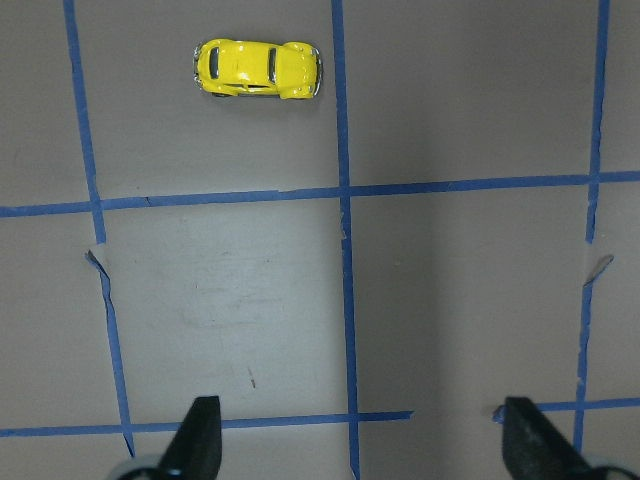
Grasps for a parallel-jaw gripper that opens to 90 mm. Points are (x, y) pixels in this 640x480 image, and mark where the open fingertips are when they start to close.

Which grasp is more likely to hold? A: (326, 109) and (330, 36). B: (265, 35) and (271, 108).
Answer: B

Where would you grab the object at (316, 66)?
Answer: [[257, 106], [258, 33]]

